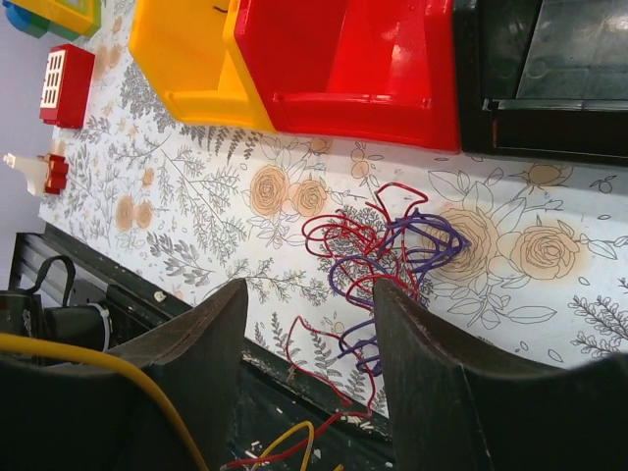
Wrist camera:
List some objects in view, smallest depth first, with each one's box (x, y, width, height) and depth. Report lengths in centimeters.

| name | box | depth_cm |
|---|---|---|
| black plastic bin | [453, 0, 175, 165] | 18.7 |
| purple wire | [328, 208, 142, 169] | 21.2 |
| red plastic bin | [235, 0, 225, 152] | 24.5 |
| yellow plastic bin | [129, 0, 146, 131] | 30.8 |
| red toy block | [39, 44, 56, 85] | 48.2 |
| red toy block | [43, 154, 26, 40] | 51.7 |

